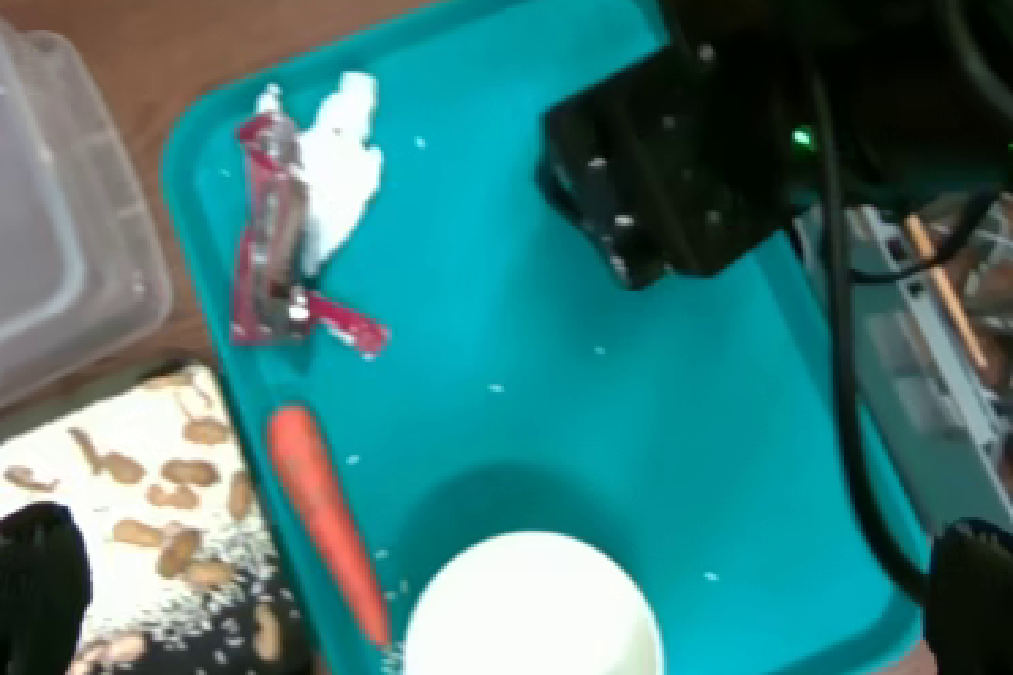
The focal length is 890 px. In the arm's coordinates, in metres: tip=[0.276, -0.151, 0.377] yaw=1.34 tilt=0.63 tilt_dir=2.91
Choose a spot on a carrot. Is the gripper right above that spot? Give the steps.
Carrot: pixel (328, 523)
Spot straight below the gripper: (503, 429)
Gap right in the picture: about -0.088 m
Gap up in the picture: about -0.047 m
Picture right, in the arm's axes = (cos(yaw), sin(yaw)) = (cos(1.34), sin(1.34)) = (0.229, 0.973)
Picture up, in the arm's axes = (-sin(yaw), cos(yaw)) = (-0.973, 0.229)
Move = gap right * picture right + gap up * picture up = -0.088 * (0.229, 0.973) + (-0.047) * (-0.973, 0.229) = (0.026, -0.096) m
New position = tip + move = (0.276, -0.151) + (0.026, -0.096) = (0.302, -0.247) m
Distance to move = sqrt(0.026^2 + (-0.096)^2) = 0.099 m
Lined up (within 0.02 m)? 0.099 >= 0.02, so no
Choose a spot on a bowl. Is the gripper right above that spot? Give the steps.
Bowl: pixel (535, 632)
Spot straight below the gripper: (503, 429)
Gap right in the picture: about 0.017 m
Gap up in the picture: about -0.094 m
Picture right, in the arm's axes = (cos(yaw), sin(yaw)) = (cos(1.34), sin(1.34)) = (0.229, 0.973)
Picture up, in the arm's axes = (-sin(yaw), cos(yaw)) = (-0.973, 0.229)
Move = gap right * picture right + gap up * picture up = 0.017 * (0.229, 0.973) + (-0.094) * (-0.973, 0.229) = (0.095, -0.005) m
New position = tip + move = (0.276, -0.151) + (0.095, -0.005) = (0.371, -0.156) m
Distance to move = sqrt(0.095^2 + (-0.005)^2) = 0.095 m
Lined up (within 0.02 m)? 0.095 >= 0.02, so no
